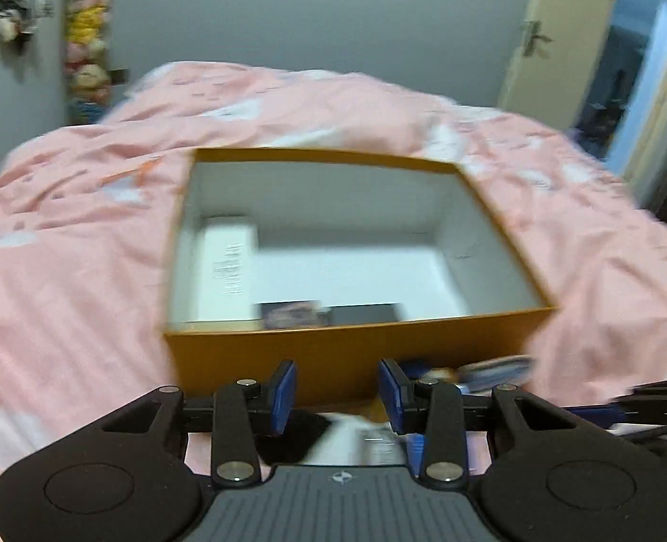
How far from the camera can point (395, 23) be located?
1.638 m

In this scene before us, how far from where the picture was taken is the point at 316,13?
155.5 centimetres

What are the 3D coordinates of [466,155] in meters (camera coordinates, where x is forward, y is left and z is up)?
(0.738, -0.300, 0.264)

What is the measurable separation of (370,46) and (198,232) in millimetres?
1879

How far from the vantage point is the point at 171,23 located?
1.424m

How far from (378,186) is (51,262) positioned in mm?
346

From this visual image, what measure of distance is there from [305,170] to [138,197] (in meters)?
0.195

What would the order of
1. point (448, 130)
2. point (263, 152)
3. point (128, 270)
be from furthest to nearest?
point (448, 130), point (263, 152), point (128, 270)

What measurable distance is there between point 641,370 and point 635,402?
0.346 feet

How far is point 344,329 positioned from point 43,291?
0.751ft

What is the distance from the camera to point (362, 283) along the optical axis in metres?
0.392

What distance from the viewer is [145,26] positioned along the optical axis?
1.389 m

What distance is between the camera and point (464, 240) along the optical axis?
0.397 meters

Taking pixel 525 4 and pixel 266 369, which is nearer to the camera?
pixel 266 369

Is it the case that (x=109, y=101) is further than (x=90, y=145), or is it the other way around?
(x=109, y=101)

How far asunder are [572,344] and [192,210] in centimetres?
38.6

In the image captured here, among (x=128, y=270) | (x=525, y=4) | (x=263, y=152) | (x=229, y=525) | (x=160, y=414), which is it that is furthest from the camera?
(x=525, y=4)

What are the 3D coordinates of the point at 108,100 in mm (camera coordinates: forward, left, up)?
(1579, 1292, 987)

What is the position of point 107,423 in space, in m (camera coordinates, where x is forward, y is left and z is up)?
(0.069, 0.056, -0.037)

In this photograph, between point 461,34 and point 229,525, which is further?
point 461,34

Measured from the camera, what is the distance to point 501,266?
0.335m

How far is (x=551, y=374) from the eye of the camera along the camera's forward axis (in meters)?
0.287

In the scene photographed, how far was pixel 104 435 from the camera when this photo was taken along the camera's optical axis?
6.1cm
